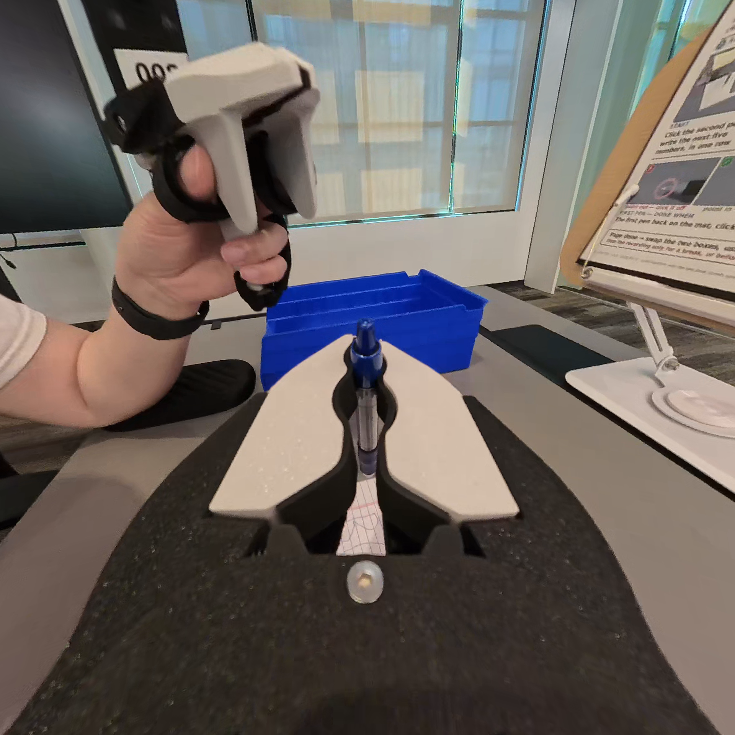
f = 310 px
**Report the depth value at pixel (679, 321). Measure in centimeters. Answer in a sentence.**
The camera is separated from pixel (679, 321) by 234.7 centimeters.

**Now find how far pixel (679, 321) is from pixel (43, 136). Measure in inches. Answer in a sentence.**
The actual distance between pixel (43, 136) and pixel (679, 321) is close to 148.8 inches.

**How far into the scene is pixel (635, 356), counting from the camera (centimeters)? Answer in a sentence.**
Along the camera's viewing axis, pixel (635, 356) is 44.9 centimeters out.

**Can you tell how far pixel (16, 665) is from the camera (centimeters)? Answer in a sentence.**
Along the camera's viewing axis, pixel (16, 665) is 18.1 centimeters out.

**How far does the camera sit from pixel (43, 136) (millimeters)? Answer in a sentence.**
Pixel (43, 136) has a depth from the camera of 1106 millimeters.

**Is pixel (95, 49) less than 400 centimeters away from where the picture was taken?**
yes

